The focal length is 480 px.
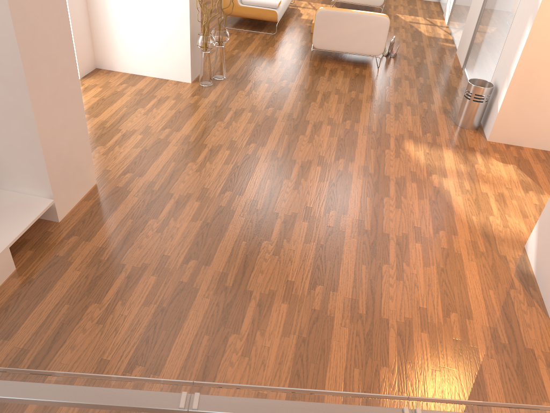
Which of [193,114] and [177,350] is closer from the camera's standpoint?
[177,350]

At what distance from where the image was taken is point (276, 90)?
5305 millimetres

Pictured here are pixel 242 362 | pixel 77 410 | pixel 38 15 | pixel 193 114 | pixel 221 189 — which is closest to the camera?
pixel 77 410

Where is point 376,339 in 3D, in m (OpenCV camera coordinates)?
(0.56, 0.73, 2.61)

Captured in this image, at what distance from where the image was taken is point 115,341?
246 cm

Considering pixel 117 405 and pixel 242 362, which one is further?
pixel 242 362

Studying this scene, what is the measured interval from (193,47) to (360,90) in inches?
76.6

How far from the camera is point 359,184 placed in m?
3.87

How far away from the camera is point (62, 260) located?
290 centimetres

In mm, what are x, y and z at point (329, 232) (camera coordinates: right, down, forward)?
(382, 179, 3336)

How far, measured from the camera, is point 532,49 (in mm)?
4162

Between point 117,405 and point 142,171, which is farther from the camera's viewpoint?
point 142,171

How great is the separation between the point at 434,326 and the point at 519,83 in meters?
2.77

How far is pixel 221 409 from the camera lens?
1409 mm

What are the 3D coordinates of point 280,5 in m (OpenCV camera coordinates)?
(0.08, -2.97, 7.04)

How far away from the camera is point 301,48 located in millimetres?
6555

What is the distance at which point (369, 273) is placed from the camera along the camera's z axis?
3.02 meters

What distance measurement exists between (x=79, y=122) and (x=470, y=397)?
2.86 meters

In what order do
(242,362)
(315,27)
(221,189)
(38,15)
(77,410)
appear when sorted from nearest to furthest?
(77,410)
(242,362)
(38,15)
(221,189)
(315,27)

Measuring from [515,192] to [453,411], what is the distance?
2982mm

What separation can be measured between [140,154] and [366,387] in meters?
2.61

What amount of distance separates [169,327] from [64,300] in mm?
627

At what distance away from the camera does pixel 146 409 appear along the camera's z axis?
1390mm
